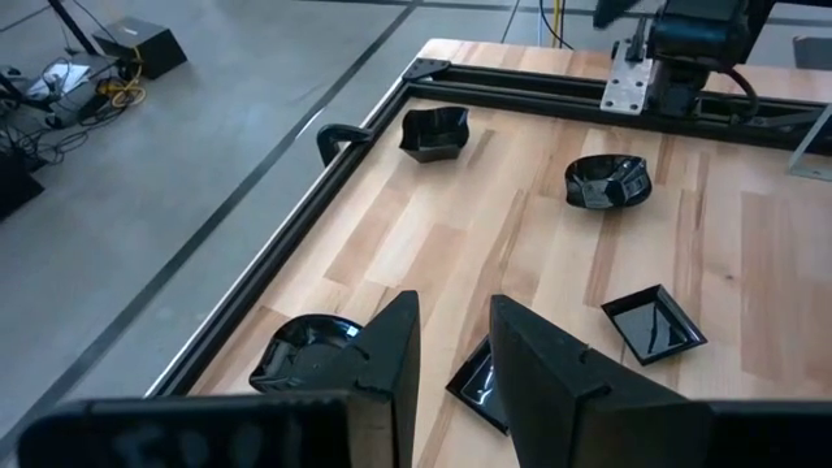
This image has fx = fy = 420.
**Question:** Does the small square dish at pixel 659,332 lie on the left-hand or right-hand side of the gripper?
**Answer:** right

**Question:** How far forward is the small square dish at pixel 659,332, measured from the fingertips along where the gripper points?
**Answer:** about 0.219 m

